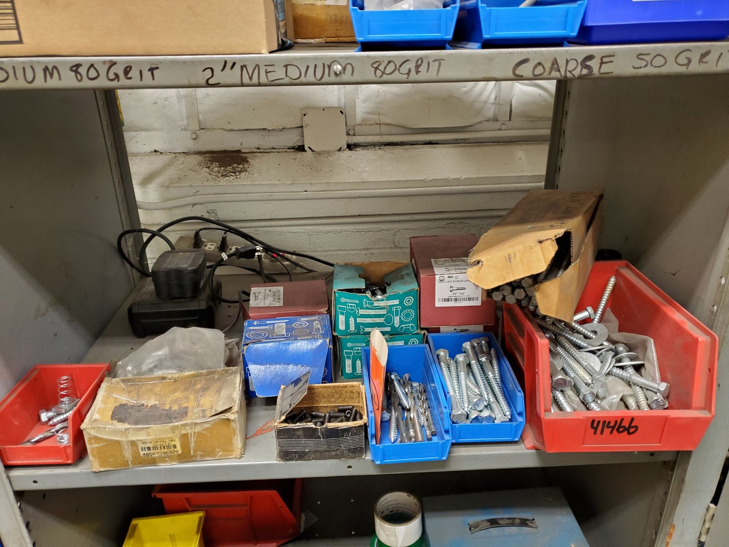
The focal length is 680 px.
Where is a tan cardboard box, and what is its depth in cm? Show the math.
Pixel: (167, 419)
Edge pixels: (84, 432), (244, 408)
Size in the image = √((244 - 84)² + (432 - 408)²) = 162 px
Actual size ≈ 20.2 cm
Distance from the camera = focal length · actual size / size in the image = 680 · 20.2 / 162 = 84.8 cm
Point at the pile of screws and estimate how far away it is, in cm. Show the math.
Pixel: (595, 365)
Edge pixels: (537, 317), (661, 409)
Size in the image = √((661 - 537)² + (409 - 317)²) = 154 px
Actual size ≈ 20.4 cm
Distance from the camera = focal length · actual size / size in the image = 680 · 20.4 / 154 = 90.1 cm
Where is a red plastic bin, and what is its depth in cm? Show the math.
Pixel: (674, 365)
Edge pixels: (524, 386), (717, 359)
Size in the image = √((717 - 524)² + (386 - 359)²) = 195 px
Actual size ≈ 23.6 cm
Distance from the camera = focal length · actual size / size in the image = 680 · 23.6 / 195 = 82.3 cm
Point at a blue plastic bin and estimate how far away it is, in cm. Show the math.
Pixel: (435, 397)
Edge pixels: (407, 346), (413, 460)
Size in the image = √((413 - 407)² + (460 - 346)²) = 114 px
Actual size ≈ 14.9 cm
Distance from the camera = focal length · actual size / size in the image = 680 · 14.9 / 114 = 88.9 cm
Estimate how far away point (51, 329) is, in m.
0.965
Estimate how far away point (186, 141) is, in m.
1.328
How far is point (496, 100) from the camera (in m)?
1.335
